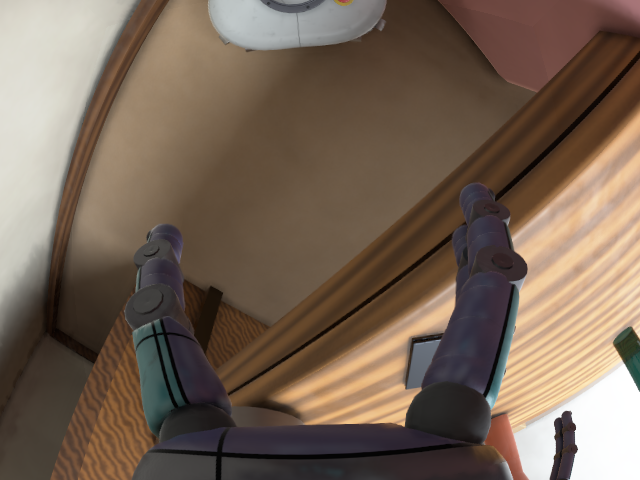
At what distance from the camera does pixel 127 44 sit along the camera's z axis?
71.1 centimetres

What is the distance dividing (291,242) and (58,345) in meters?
2.00

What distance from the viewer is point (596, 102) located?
0.801 ft

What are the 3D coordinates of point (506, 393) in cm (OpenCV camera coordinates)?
(38.1, 31.3, 51.3)

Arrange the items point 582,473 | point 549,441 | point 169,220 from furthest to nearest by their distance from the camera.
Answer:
1. point 549,441
2. point 582,473
3. point 169,220

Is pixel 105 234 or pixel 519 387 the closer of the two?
pixel 519 387

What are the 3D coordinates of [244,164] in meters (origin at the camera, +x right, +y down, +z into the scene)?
(-0.263, -0.263, 1.055)

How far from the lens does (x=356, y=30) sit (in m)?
0.59

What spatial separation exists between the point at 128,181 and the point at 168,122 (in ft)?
1.04

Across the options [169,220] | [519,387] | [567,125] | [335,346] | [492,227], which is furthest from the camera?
[169,220]

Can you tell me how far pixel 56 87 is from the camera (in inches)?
22.95

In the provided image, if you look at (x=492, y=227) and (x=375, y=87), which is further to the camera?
(x=375, y=87)

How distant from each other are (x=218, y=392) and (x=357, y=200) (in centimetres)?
111.8

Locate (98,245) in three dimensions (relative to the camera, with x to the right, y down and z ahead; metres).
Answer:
(-1.065, 0.026, 1.258)

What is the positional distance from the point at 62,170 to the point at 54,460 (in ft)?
5.95

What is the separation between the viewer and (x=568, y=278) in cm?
32.3

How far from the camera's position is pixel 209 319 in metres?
1.26

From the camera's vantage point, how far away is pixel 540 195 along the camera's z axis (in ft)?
0.88

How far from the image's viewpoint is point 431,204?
1.360 ft

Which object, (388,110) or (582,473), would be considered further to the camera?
(582,473)

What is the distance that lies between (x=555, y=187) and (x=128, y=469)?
121.3 centimetres

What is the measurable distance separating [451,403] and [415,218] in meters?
0.41

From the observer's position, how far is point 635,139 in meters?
0.21
